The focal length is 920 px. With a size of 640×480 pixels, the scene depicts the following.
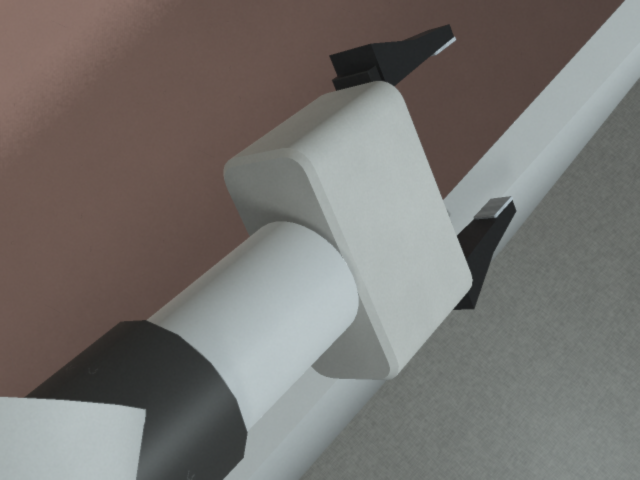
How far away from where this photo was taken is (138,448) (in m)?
0.24

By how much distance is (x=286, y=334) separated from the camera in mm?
285

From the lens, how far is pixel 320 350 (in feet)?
0.99

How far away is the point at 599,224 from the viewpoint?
165.2 centimetres

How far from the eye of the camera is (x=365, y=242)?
31.9 centimetres

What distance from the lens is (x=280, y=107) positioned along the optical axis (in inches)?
31.52

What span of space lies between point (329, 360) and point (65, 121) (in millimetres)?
526

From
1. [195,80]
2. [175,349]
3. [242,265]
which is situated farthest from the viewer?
[195,80]

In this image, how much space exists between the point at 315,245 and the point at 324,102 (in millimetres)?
68

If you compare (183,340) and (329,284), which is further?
(329,284)

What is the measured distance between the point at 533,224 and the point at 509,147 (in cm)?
122.8

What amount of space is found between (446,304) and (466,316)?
1.28 metres

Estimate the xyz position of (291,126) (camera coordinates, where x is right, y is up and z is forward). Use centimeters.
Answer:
(-1.0, 4.1, 33.2)

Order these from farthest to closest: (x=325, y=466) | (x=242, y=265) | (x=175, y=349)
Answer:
(x=325, y=466)
(x=242, y=265)
(x=175, y=349)

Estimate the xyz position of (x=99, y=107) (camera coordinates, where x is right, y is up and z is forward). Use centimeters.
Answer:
(-19.1, 11.5, 80.1)

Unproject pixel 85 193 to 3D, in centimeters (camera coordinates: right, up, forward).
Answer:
(-19.9, 3.9, 78.2)

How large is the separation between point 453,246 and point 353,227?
6.0 centimetres

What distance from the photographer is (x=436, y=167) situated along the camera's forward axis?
787 mm

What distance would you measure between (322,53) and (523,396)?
3.097 feet

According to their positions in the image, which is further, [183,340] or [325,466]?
[325,466]

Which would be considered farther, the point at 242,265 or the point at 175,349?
the point at 242,265

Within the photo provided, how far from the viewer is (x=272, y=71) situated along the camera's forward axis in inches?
31.85

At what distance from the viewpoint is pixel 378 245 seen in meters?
0.32
